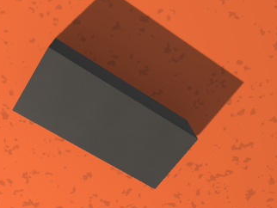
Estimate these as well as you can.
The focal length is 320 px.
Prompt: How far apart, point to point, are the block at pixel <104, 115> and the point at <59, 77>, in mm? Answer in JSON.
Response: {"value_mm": 35}

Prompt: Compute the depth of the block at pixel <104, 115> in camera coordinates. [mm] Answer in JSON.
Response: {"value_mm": 191}

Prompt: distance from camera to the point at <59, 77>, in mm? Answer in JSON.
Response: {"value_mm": 179}

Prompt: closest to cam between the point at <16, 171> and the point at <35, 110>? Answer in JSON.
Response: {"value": "point at <35, 110>"}

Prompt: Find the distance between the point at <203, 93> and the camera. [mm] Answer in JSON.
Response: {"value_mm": 224}

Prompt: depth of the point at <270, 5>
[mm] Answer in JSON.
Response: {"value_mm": 207}

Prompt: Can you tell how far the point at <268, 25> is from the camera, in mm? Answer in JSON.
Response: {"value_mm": 212}

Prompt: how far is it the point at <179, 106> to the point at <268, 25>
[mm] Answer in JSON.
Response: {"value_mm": 74}

